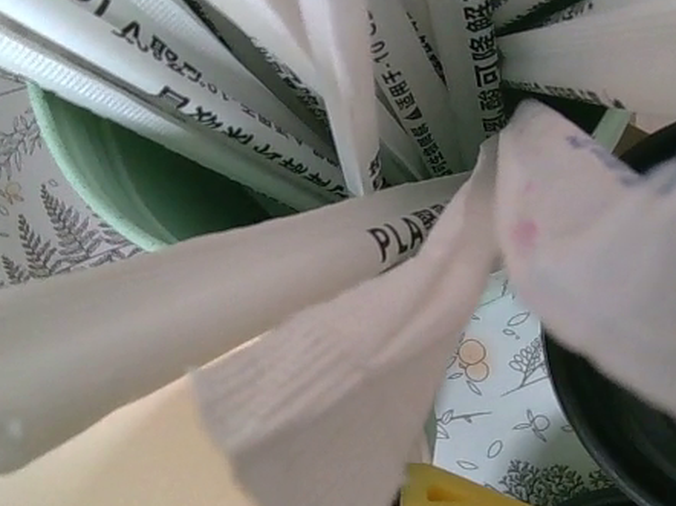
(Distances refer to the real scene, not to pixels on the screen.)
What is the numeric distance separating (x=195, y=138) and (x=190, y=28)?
0.020 meters

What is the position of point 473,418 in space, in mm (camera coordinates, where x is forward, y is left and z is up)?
(226, -52, -64)

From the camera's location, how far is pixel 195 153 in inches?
4.66

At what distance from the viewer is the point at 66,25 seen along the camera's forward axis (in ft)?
0.310

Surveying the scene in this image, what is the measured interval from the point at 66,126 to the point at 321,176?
0.173ft

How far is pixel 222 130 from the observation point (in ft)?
0.384

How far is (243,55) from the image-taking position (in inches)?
4.60

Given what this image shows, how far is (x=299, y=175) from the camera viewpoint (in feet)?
0.437

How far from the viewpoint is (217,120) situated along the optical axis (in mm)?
114

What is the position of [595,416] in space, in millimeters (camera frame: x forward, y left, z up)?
(113, -51, -32)

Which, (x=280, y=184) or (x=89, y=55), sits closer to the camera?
(x=89, y=55)

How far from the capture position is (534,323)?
224mm

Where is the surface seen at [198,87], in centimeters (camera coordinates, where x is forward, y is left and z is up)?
(11.0, 2.5, 3.0)

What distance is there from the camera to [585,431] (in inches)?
4.54

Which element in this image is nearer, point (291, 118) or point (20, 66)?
point (20, 66)

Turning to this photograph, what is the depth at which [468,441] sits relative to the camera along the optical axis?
226 mm

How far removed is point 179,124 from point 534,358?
0.538 feet

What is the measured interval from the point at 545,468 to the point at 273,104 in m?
0.172

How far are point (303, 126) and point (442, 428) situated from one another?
0.478 feet

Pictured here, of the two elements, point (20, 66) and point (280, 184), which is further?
point (280, 184)
